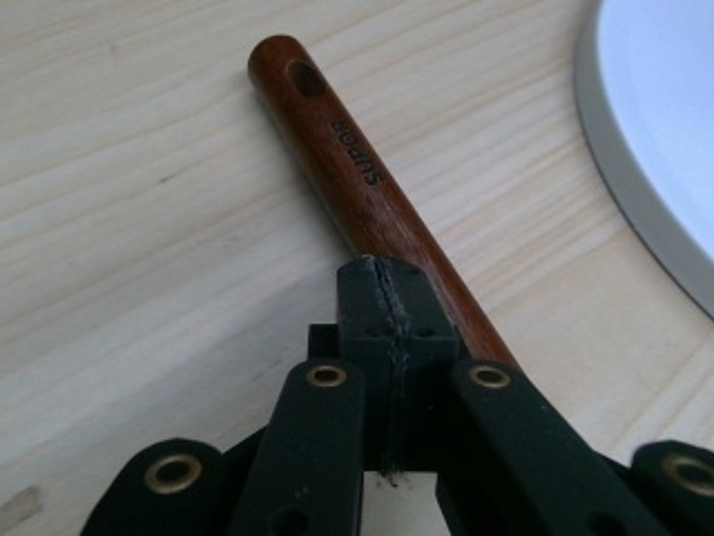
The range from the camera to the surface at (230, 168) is 135 mm.
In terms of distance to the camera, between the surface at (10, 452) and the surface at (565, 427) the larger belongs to the surface at (10, 452).
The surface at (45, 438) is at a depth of 104 mm.
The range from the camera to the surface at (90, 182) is 128 mm.
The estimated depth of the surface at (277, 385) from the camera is 114 mm.
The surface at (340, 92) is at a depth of 151 mm.
